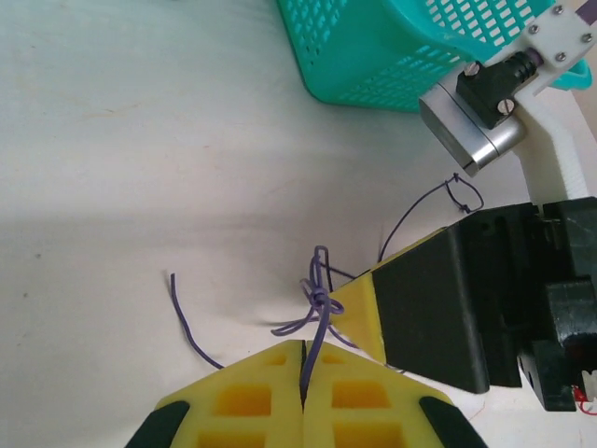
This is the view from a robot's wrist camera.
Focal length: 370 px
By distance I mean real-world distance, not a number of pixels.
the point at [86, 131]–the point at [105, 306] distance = 8.6 centimetres.
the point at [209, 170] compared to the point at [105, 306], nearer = The point at [105, 306].
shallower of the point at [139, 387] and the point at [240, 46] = The point at [139, 387].
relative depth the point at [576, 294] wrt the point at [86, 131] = -7.4 centimetres.
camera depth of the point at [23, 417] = 13.2 centimetres.
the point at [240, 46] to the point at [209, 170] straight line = 10.2 centimetres.
